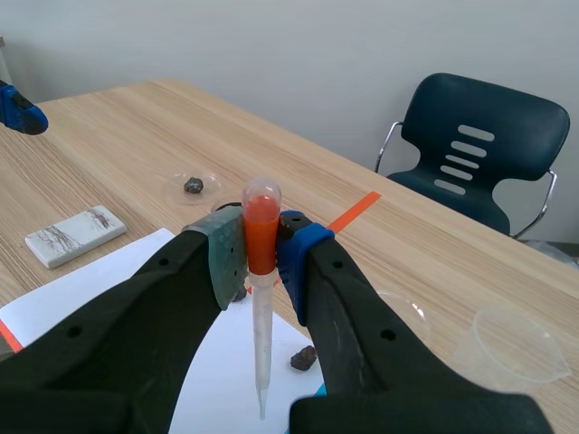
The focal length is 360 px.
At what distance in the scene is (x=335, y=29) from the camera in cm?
107.7

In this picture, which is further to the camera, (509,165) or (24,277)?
(509,165)

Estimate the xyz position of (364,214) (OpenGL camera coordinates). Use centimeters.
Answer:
(11.4, 0.1, -58.8)

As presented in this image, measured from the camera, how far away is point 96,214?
484mm

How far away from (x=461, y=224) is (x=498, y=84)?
82.9cm

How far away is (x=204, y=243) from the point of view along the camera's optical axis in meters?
0.091

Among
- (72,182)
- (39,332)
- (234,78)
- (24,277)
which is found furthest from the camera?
(234,78)

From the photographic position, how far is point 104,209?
49.4 cm

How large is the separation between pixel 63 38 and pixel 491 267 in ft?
4.271

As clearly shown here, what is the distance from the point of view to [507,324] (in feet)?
1.099

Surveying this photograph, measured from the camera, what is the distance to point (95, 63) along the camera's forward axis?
1.136 metres

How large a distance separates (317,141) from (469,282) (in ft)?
3.052

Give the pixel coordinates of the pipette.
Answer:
[263,344]

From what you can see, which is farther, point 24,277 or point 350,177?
point 350,177

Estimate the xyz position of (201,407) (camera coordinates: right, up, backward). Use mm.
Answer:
(-87, -179, -326)

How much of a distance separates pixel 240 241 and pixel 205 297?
0.071 feet

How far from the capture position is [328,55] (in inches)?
44.45

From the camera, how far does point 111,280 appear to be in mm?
420
